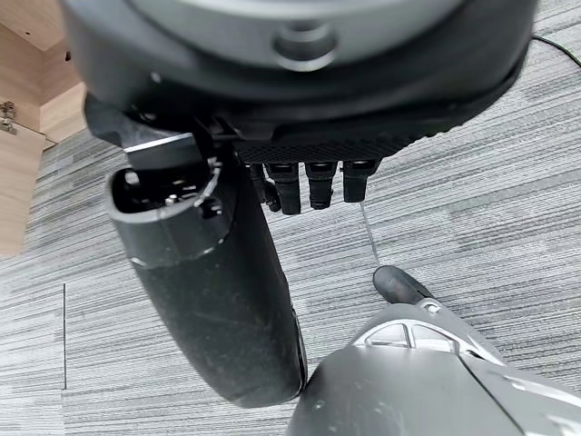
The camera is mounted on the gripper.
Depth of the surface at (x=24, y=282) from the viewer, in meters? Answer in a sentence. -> The camera sees the surface at (x=24, y=282) at a depth of 0.896 meters.
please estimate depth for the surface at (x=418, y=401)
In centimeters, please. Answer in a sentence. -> The surface at (x=418, y=401) lies at roughly 10.8 centimeters from the camera.
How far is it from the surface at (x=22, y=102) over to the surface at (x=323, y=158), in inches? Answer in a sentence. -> The actual distance between the surface at (x=22, y=102) and the surface at (x=323, y=158) is close to 47.2 inches.
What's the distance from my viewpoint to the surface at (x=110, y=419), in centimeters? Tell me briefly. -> The surface at (x=110, y=419) sits 70.5 centimeters from the camera.
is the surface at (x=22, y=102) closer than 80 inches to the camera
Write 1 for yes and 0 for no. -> 1
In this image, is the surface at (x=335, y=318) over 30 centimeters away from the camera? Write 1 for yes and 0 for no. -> 1
